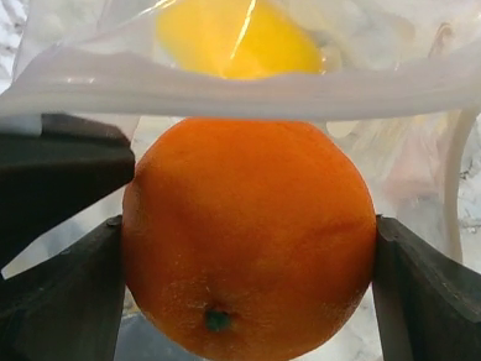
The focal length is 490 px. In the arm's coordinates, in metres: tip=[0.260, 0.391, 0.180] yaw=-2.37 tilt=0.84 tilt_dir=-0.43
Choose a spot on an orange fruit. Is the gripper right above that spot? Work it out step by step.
Orange fruit: pixel (247, 236)
Spot straight below the gripper: (259, 230)
Offset right in the picture ≈ 0.011 m (as if seen from straight overhead; perspective puts the point's pixel left of the landing spot)
Offset up in the picture ≈ 0.006 m
Picture right, in the arm's axes = (cos(yaw), sin(yaw)) = (cos(-2.37), sin(-2.37)) = (-0.717, -0.697)
Picture up, in the arm's axes = (-sin(yaw), cos(yaw)) = (0.697, -0.717)
Move = offset right * picture right + offset up * picture up = 0.011 * (-0.717, -0.697) + 0.006 * (0.697, -0.717) = (-0.004, -0.012) m
New position = tip + move = (0.260, 0.391) + (-0.004, -0.012) = (0.256, 0.379) m
Length of the move = sqrt((-0.004)^2 + (-0.012)^2) = 0.013 m
Lined up (within 0.02 m)? 0.013 < 0.02, so yes
